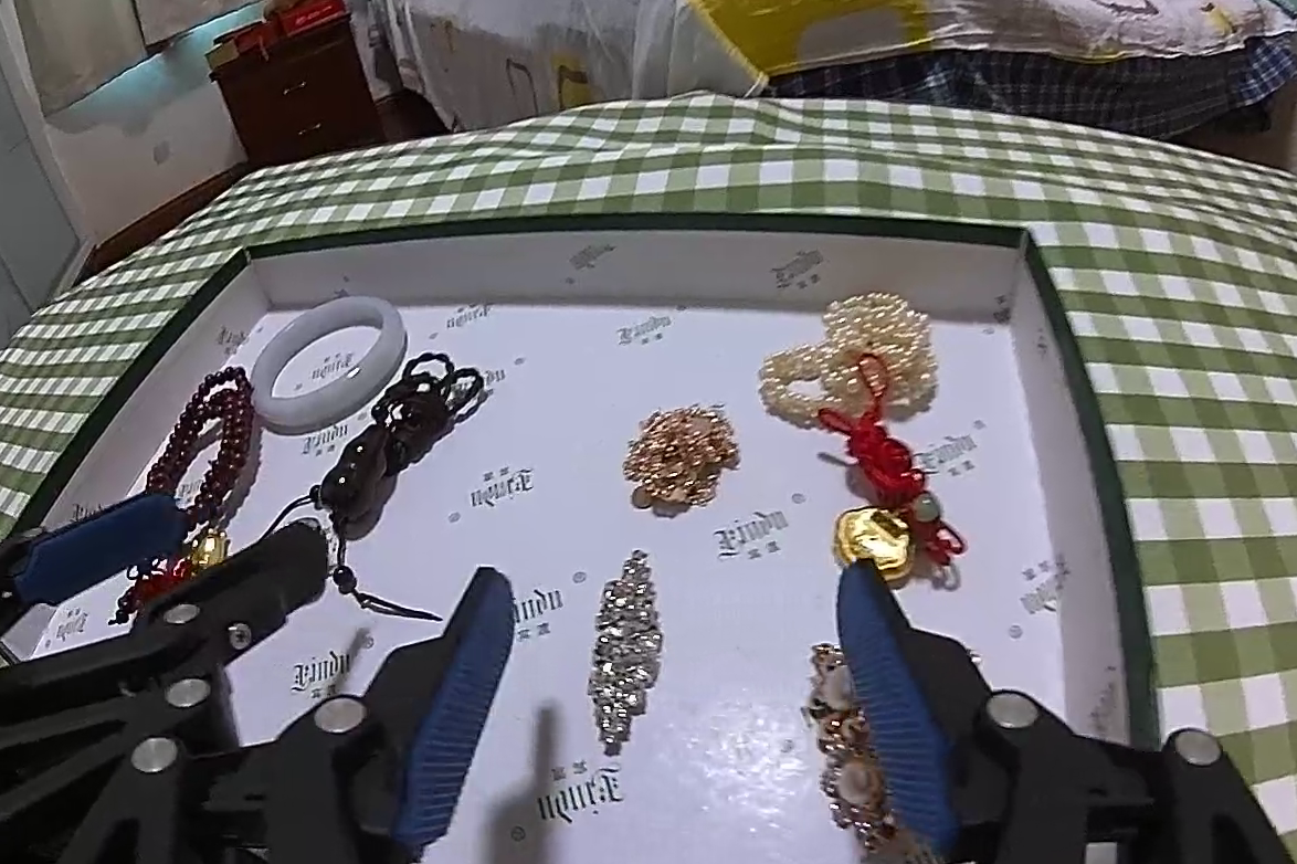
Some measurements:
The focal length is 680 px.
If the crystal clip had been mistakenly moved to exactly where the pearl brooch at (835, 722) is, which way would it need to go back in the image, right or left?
left
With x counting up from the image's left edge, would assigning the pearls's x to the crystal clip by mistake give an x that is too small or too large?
too large
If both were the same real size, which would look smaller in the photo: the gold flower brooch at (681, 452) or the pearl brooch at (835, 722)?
the gold flower brooch
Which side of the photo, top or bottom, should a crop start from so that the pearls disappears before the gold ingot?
top
